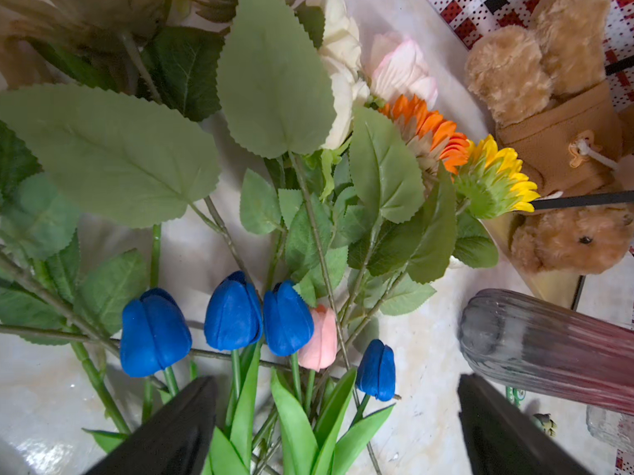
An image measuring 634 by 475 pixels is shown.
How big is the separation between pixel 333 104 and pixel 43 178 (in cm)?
16.1

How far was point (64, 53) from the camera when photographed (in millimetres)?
148

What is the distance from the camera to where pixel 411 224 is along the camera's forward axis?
239mm

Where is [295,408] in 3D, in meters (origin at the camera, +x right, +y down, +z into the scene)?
(-0.014, 0.110, 0.196)

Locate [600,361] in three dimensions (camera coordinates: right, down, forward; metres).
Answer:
(0.244, 0.100, 0.224)

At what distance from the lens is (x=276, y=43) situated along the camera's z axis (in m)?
0.151

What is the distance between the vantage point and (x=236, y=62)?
0.154 meters

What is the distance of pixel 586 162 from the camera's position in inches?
11.22

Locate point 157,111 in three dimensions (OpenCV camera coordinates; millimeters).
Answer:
(-83, -62, 151)

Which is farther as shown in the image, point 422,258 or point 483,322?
point 483,322

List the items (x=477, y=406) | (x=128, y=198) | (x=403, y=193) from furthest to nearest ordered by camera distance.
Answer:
1. (x=403, y=193)
2. (x=128, y=198)
3. (x=477, y=406)

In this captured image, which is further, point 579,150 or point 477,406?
point 579,150

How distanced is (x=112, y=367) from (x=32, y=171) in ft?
0.387

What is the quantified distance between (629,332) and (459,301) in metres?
0.146

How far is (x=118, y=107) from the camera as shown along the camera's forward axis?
0.141m

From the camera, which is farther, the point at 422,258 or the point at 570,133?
the point at 570,133

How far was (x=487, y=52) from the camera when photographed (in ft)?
0.821

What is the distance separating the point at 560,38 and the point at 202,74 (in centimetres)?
33.8

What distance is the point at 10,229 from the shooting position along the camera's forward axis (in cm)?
15.9

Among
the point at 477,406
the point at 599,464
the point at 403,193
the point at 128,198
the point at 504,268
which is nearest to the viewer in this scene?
the point at 477,406

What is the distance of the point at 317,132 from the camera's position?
18.8 cm

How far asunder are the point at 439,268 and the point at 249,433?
0.581ft

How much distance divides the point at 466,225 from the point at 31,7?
32.2cm
